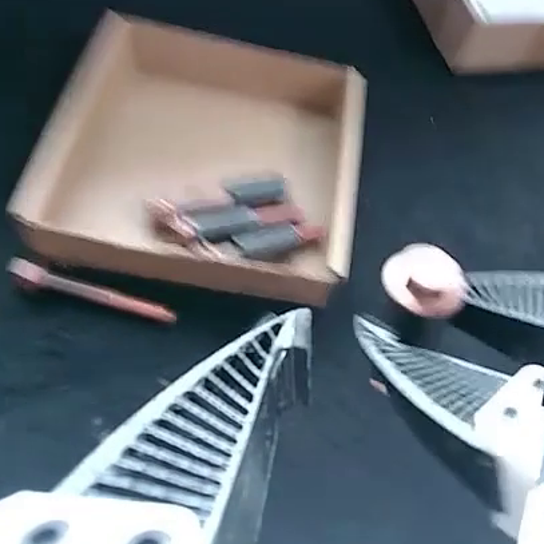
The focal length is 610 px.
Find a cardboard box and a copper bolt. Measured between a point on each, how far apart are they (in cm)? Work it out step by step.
Cardboard box: pixel (165, 108), depth ≈ 38.6 cm
Copper bolt: pixel (31, 276), depth ≈ 30.5 cm
Difference in the image plane ≈ 10.8 cm
Depth difference = 38.6 - 30.5 = 8.1 cm
Straight-line distance = sqrt(difference in the image plane^2 + depth difference^2) = sqrt(10.8^2 + 8.1^2) = 13.5 cm
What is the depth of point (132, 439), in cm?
9.0
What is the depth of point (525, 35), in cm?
49.8
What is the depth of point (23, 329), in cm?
29.8
